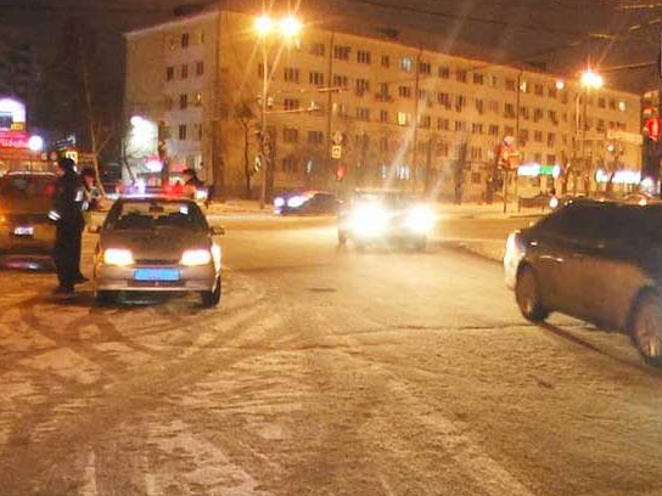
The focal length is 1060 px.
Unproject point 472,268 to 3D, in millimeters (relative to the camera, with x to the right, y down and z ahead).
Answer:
(2799, 398, 21202)

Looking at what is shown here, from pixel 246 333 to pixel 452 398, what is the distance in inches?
143

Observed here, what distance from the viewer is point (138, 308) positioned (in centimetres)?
1341

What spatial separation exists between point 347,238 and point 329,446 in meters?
19.4

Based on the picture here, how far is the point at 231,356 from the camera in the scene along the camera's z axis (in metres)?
9.94

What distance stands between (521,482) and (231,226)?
31898 millimetres

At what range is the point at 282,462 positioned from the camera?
628 cm

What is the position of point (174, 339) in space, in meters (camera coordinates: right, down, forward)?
(-1.62, 0.95, 10.94)

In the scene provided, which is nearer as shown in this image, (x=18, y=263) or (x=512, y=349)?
(x=512, y=349)

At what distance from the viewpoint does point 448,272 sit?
65.0ft

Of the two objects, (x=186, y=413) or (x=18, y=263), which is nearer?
(x=186, y=413)

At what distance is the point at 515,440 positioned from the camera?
698 cm

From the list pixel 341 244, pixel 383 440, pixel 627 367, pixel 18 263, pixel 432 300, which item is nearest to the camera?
pixel 383 440

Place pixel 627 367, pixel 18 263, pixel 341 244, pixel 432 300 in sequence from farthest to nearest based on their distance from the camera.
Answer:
pixel 341 244 > pixel 18 263 > pixel 432 300 > pixel 627 367

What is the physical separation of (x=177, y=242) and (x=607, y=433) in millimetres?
7333

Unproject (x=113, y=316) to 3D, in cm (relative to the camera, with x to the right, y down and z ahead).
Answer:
(-261, 83, 1262)

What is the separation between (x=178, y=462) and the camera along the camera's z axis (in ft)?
20.4

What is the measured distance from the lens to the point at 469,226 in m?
41.4

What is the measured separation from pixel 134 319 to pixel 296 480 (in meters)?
6.89

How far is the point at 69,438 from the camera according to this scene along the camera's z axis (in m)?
6.74

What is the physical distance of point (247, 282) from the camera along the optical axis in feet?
55.5

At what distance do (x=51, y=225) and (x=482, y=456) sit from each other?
41.5 feet

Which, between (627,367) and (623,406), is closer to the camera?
(623,406)
